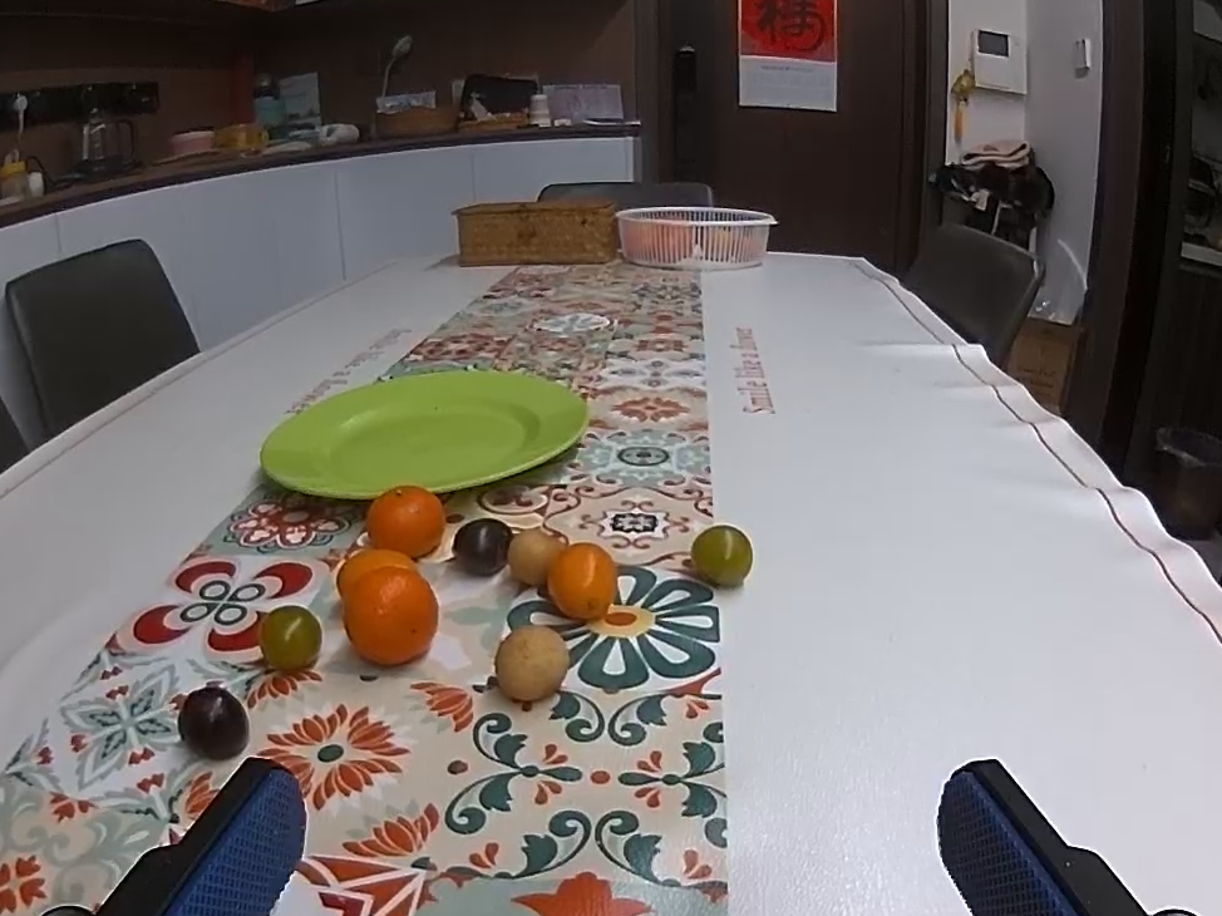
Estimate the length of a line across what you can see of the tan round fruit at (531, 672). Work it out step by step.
Physical size: about 2.9 cm
Edge pixels: (531, 625), (531, 703)
Size in pixels = 703 - 625 = 78 px
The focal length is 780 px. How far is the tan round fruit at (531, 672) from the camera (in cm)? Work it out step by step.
Depth = focal length * physical size / size in pixels = 780 * 2.9 / 78 = 29.0 cm
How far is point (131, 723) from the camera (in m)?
0.269
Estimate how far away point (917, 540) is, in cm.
39.4
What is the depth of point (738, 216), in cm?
125.9
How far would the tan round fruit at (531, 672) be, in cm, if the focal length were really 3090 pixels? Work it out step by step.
Depth = focal length * physical size / size in pixels = 3090 * 2.9 / 78 = 114.9 cm
